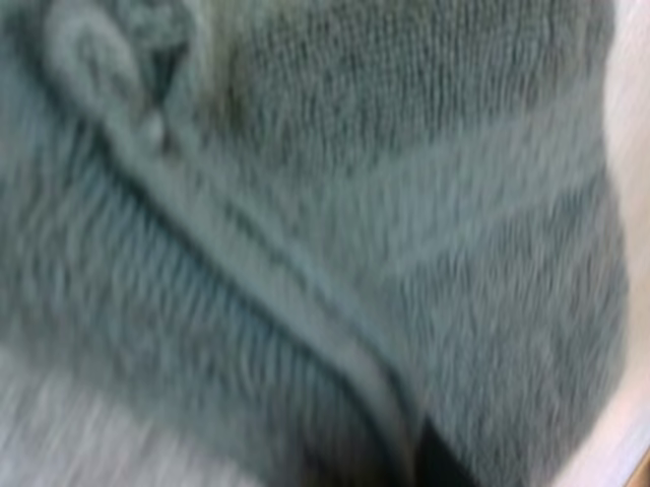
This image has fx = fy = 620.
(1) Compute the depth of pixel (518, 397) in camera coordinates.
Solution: Somewhere near 18.1 centimeters.
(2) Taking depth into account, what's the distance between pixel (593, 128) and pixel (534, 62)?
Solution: It's about 3.8 centimeters.
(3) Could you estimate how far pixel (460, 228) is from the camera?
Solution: It's 13.6 centimeters away.
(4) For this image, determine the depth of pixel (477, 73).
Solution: The depth is 12.5 centimeters.
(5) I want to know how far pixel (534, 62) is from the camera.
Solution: 13.7 centimeters, roughly.
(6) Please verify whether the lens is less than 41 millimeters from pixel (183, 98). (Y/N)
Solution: N.
